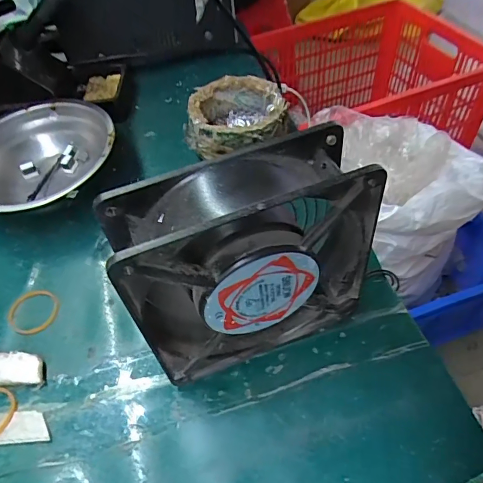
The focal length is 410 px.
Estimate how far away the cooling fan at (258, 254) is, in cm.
21.2
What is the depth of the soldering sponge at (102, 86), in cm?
41.1
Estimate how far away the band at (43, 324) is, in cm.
27.8
